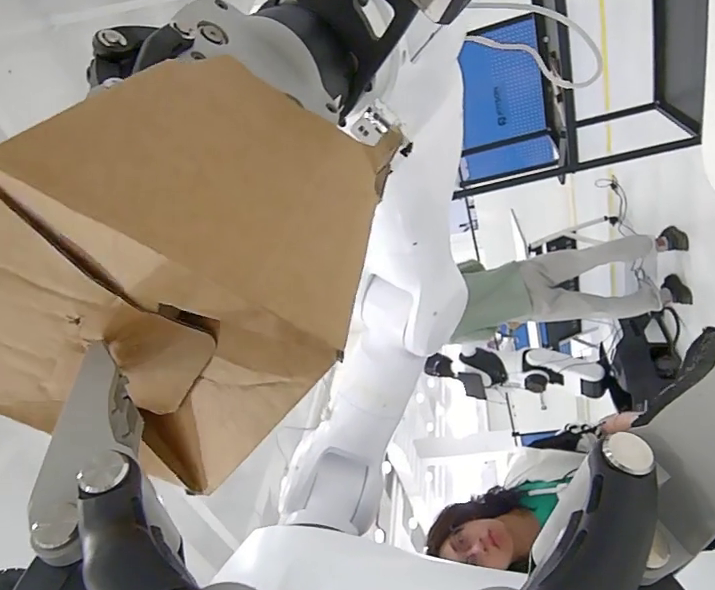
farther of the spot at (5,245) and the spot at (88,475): spot at (5,245)
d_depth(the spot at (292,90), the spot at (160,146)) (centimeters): 7.5
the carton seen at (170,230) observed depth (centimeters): 10.4
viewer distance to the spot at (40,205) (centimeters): 10.1
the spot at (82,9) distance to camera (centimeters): 389.6
